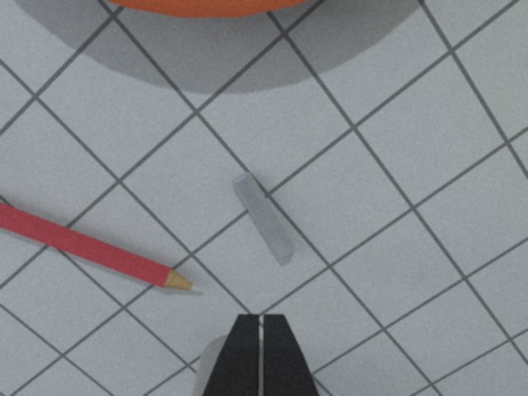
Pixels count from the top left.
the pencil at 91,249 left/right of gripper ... left
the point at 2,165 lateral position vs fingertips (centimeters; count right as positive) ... -10
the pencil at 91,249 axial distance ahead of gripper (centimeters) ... 4
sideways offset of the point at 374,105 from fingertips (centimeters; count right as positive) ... 4
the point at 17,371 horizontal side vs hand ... left
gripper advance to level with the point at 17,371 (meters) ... 0.05
